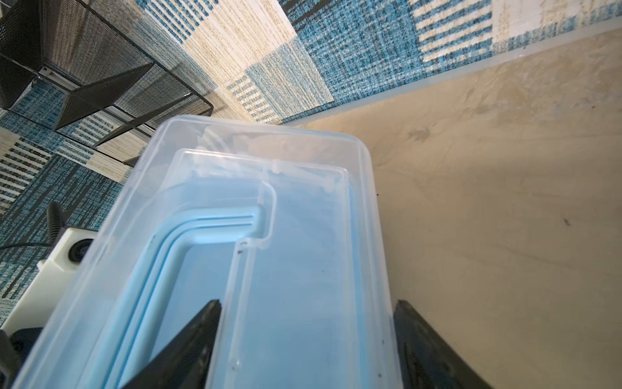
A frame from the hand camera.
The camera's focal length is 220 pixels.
- Does pixel x=217, y=101 or pixel x=207, y=39 sit farther from the camera?
- pixel x=217, y=101
- Depth check: is pixel x=528, y=54 in front of pixel x=423, y=291 from the camera's point of view? Answer yes or no.
- no
- Work out how much farther pixel x=138, y=18 lies from the camera than pixel x=461, y=337 does. [cm] No need to be exact. Spell it out.
- twenty-two centimetres
- What's the depth to pixel x=48, y=115 (cm)? No need to be exact. Spell it out.
- fifty-six centimetres
- Not the pixel distance, the real one: how far is pixel x=138, y=18 from pixel x=528, y=54 (cm)? No need to be exact. Spell it out.
- fifty-four centimetres
